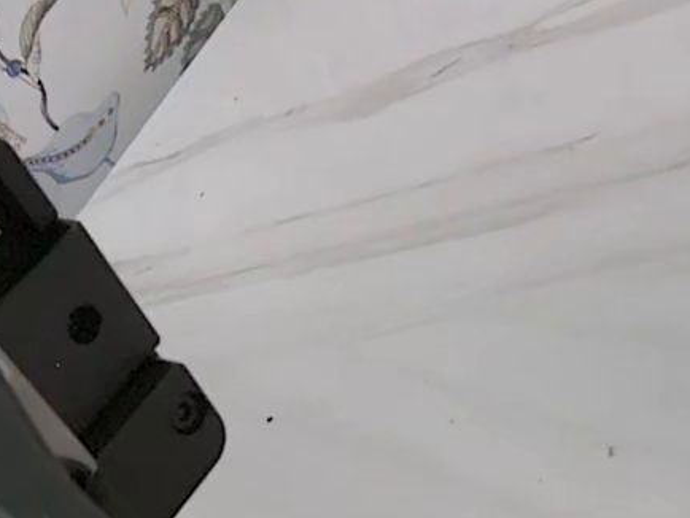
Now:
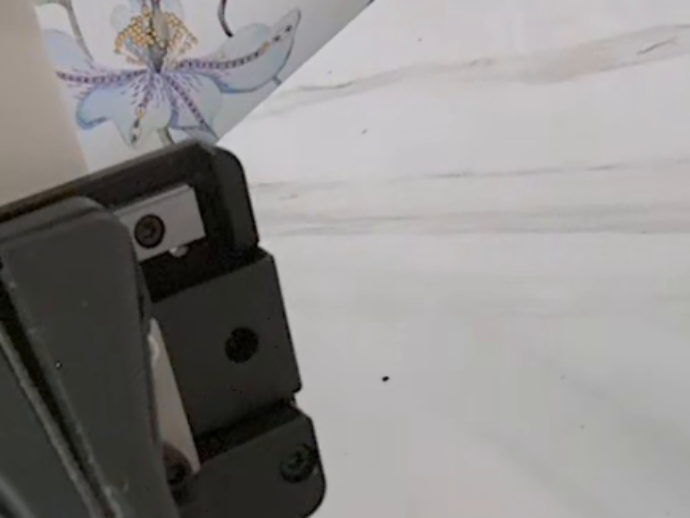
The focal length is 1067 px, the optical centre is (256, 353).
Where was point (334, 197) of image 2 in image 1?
[187, 262]
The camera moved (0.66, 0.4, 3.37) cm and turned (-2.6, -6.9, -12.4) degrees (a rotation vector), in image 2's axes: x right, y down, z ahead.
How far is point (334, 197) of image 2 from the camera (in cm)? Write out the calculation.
In image 1: (187, 262)
Lens distortion: small, but non-square pixels can throw off triangulation
Depth by eye: about 65.0 cm
